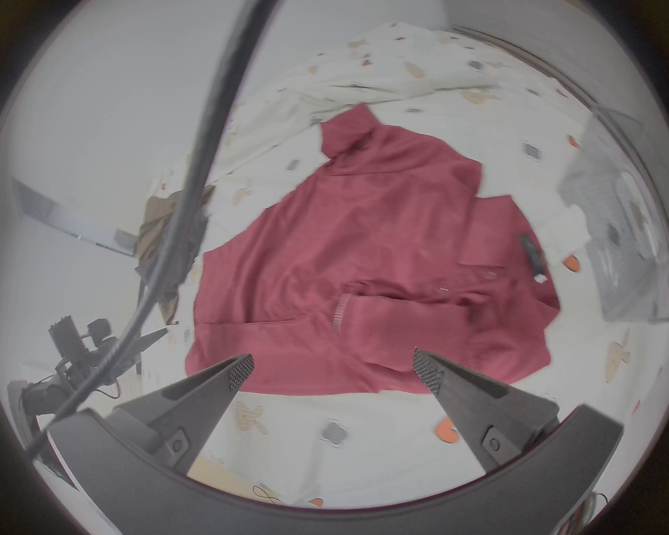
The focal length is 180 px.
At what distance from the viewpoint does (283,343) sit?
245mm

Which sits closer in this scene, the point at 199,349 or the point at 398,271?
the point at 398,271

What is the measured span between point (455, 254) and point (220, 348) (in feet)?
1.362

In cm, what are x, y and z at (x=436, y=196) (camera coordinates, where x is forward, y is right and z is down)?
(19.1, 12.2, -8.5)

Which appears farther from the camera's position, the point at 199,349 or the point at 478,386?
the point at 199,349

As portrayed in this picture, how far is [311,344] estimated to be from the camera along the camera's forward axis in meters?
0.229

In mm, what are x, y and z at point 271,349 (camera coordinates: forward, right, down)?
(251, -94, 124)

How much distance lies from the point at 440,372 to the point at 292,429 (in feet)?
0.899

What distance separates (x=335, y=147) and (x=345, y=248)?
17.3cm

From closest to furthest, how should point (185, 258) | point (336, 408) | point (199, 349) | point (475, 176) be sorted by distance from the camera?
point (475, 176) → point (336, 408) → point (199, 349) → point (185, 258)

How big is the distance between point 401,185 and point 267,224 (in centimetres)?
22.7

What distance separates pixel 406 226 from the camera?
217mm

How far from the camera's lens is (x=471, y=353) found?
149 mm

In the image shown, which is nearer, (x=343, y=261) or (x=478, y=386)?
(x=478, y=386)

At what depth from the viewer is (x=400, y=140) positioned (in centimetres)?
24.0

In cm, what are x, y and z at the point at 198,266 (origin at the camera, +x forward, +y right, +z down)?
(45.0, -39.3, -0.2)

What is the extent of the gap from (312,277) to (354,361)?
0.417ft

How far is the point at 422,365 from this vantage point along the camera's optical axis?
8.1cm

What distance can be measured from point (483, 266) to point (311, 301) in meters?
0.220

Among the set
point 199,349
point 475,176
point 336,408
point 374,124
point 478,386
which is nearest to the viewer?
point 478,386

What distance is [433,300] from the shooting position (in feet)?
0.596

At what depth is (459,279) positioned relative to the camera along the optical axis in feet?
0.565

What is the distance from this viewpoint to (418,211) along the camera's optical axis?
0.685 feet
